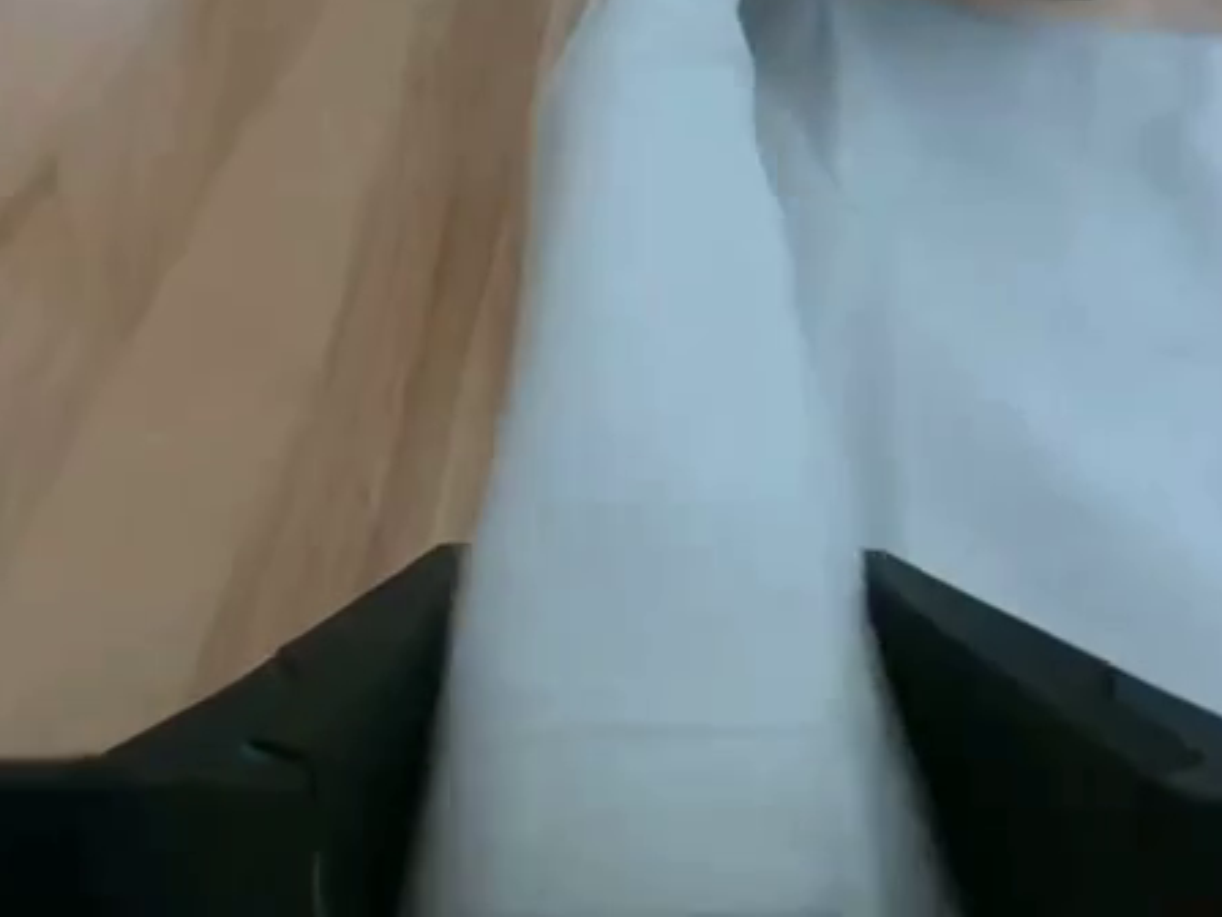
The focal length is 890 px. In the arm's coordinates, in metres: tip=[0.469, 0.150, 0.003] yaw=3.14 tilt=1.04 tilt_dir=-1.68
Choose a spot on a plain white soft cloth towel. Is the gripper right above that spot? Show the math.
Plain white soft cloth towel: pixel (647, 481)
Spot straight below the gripper: (674, 579)
Offset right in the picture ≈ -0.007 m
Offset up in the picture ≈ 0.002 m
Picture right, in the arm's axes = (cos(yaw), sin(yaw)) = (cos(3.14), sin(3.14)) = (-1.000, 0.002)
Picture up, in the arm's axes = (-sin(yaw), cos(yaw)) = (-0.002, -1.000)
Move = offset right × picture right + offset up × picture up = -0.007 × (-1.000, 0.002) + 0.002 × (-0.002, -1.000) = (0.007, -0.002) m
Target = tip + move = (0.469, 0.150) + (0.007, -0.002) = (0.476, 0.148) m
Length of the move = √(0.007² + (-0.002)²) = 0.007 m
Lined up (within 0.02 m)? 0.007 < 0.02, so yes
